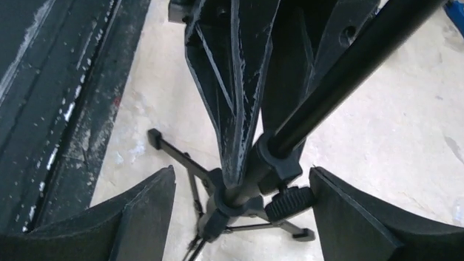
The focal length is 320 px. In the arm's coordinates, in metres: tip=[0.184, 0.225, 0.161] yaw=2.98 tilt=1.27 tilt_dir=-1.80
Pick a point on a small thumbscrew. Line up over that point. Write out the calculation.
Small thumbscrew: pixel (291, 200)
Where the gripper would land: (241, 176)
Offset right in the image ≈ 0.018 m
Offset up in the image ≈ -0.012 m
Image right, in the arm's axes = (cos(yaw), sin(yaw)) = (cos(2.98), sin(2.98)) = (-0.987, 0.161)
Image up, in the arm's axes = (-sin(yaw), cos(yaw)) = (-0.161, -0.987)
Move = offset right · image right + offset up · image up = 0.018 · (-0.987, 0.161) + (-0.012) · (-0.161, -0.987) = (-0.016, 0.015) m
Target = tip + move = (0.184, 0.225) + (-0.016, 0.015) = (0.168, 0.240) m
Length of the move = √((-0.016)² + 0.015²) = 0.022 m
Lined up already (within 0.02 m)? 0.022 ≥ 0.02, so no
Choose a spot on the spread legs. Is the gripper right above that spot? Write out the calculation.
Spread legs: pixel (179, 152)
Where the gripper would land: (241, 176)
Offset right in the image ≈ -0.028 m
Offset up in the image ≈ 0.062 m
Image right, in the arm's axes = (cos(yaw), sin(yaw)) = (cos(2.98), sin(2.98)) = (-0.987, 0.161)
Image up, in the arm's axes = (-sin(yaw), cos(yaw)) = (-0.161, -0.987)
Move = offset right · image right + offset up · image up = -0.028 · (-0.987, 0.161) + 0.062 · (-0.161, -0.987) = (0.018, -0.066) m
Target = tip + move = (0.184, 0.225) + (0.018, -0.066) = (0.202, 0.159) m
Length of the move = √(0.018² + (-0.066)²) = 0.068 m
Lined up (within 0.02 m)? 0.068 ≥ 0.02, so no
